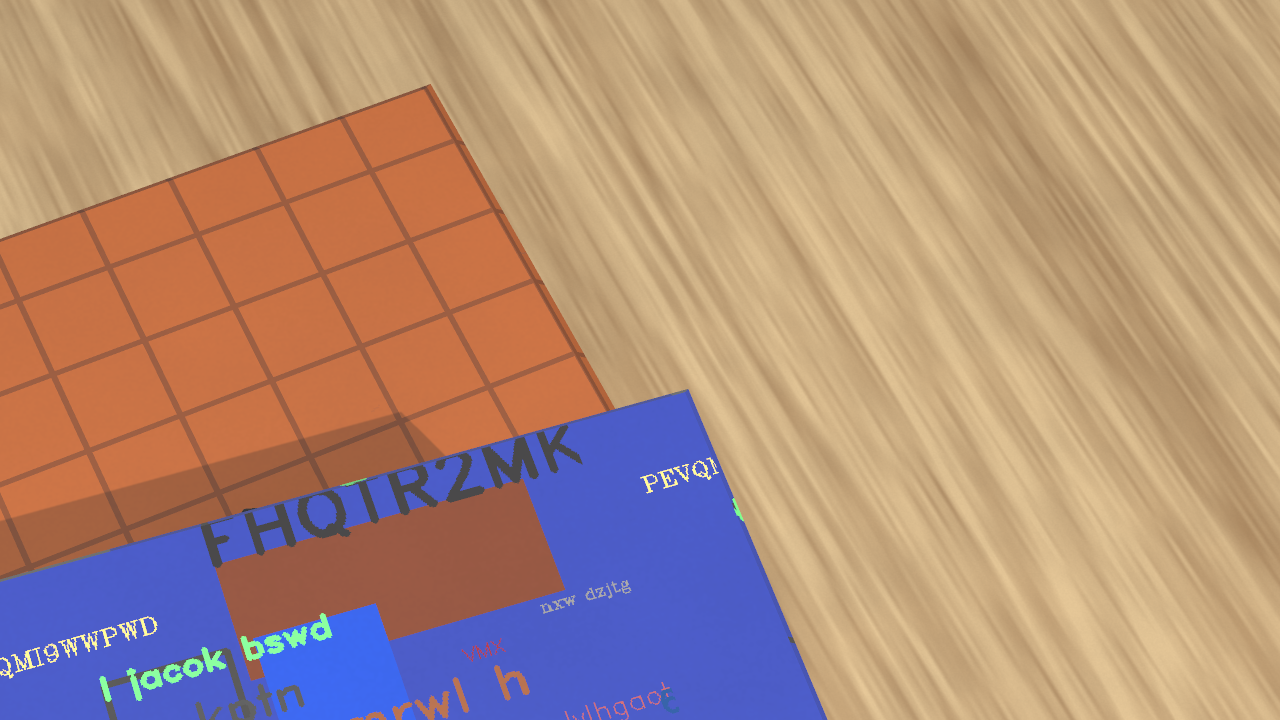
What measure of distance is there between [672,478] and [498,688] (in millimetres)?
37

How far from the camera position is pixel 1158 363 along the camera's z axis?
1281 mm

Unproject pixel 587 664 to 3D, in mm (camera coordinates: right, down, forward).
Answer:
(-6, 37, 376)

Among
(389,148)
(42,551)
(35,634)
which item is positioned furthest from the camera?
(389,148)

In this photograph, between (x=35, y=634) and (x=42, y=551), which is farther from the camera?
(x=42, y=551)

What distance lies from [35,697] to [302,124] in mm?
966

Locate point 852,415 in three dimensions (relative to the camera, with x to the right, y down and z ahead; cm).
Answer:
(8.7, 2.3, 125.9)

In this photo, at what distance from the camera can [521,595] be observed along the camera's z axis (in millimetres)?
381

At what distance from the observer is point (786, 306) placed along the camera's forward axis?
128.6 centimetres

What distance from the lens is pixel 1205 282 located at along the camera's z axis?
130.4cm

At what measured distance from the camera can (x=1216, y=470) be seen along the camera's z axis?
1254 millimetres

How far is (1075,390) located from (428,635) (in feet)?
3.01

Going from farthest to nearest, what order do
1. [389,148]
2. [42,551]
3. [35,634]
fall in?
1. [389,148]
2. [42,551]
3. [35,634]

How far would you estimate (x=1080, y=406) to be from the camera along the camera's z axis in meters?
1.27

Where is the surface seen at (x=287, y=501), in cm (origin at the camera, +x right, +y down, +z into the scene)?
(-4.4, 1.8, 38.6)

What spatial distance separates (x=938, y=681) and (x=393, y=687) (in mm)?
841

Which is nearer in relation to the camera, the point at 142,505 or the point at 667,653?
the point at 667,653

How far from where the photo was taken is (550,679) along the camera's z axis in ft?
1.23

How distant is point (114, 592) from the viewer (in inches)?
14.87

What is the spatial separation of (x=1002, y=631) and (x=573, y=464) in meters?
0.84

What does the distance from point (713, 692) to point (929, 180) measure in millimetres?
964

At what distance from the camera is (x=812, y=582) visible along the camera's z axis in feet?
3.99
